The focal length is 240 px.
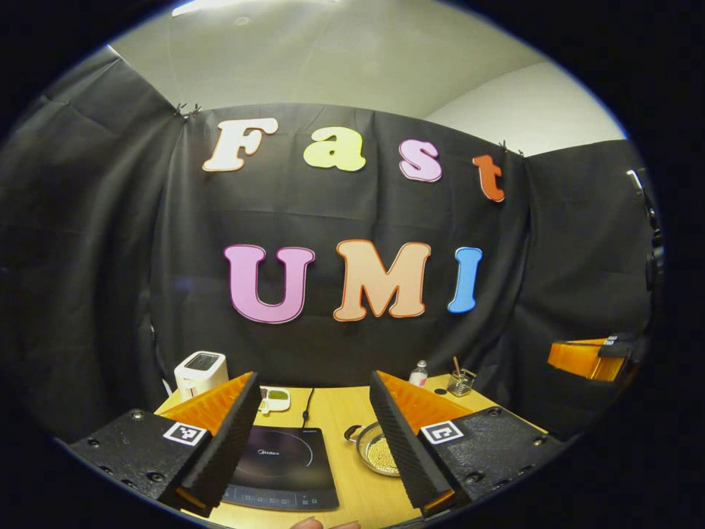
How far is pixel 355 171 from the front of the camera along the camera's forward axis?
0.757m

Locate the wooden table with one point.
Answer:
(344, 411)

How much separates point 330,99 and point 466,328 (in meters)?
1.982

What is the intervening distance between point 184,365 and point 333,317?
19.95 inches

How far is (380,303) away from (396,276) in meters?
0.116

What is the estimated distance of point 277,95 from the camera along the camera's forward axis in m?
1.283

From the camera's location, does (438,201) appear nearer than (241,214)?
No

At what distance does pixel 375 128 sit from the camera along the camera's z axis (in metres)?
0.776

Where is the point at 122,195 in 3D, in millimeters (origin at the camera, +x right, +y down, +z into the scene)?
(-721, -267, 446)

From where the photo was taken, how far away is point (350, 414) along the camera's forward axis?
0.590 m

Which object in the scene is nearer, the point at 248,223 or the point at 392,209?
the point at 248,223

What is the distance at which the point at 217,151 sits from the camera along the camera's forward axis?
0.661 metres

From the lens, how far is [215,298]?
66.4 cm

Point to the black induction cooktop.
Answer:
(281, 466)

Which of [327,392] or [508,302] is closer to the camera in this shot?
[327,392]

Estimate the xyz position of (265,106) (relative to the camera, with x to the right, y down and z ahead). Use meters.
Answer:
(-0.312, -0.726, 0.693)

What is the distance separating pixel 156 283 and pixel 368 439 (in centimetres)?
86.4

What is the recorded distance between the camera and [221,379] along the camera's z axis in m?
0.564

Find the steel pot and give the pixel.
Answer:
(374,450)

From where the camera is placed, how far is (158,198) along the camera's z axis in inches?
24.26
